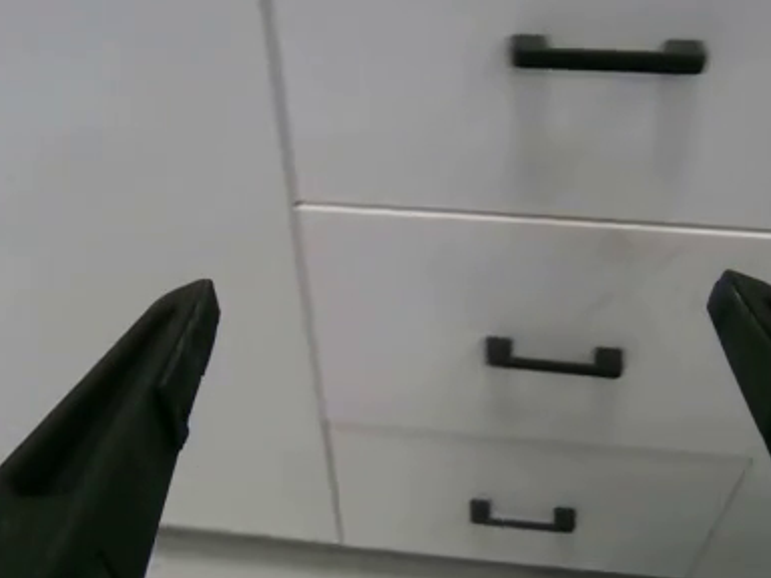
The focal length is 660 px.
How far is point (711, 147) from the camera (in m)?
0.389
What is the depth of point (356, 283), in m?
0.477
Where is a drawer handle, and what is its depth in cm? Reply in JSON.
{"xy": [679, 59], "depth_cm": 34.2}
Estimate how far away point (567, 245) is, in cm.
43.9
